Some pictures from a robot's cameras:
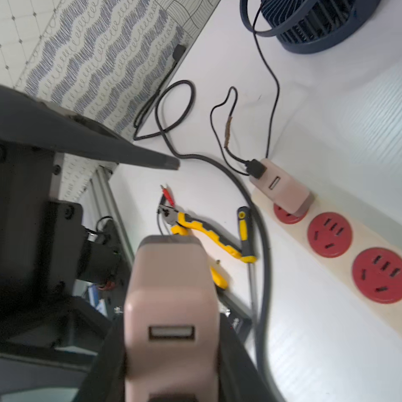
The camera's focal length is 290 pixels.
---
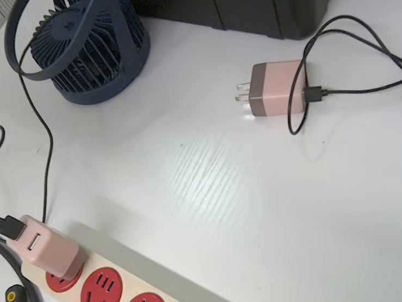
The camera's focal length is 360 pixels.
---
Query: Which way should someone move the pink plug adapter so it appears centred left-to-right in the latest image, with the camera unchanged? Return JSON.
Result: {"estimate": "right"}
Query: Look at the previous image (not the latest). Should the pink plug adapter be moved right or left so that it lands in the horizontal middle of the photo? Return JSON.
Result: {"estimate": "left"}
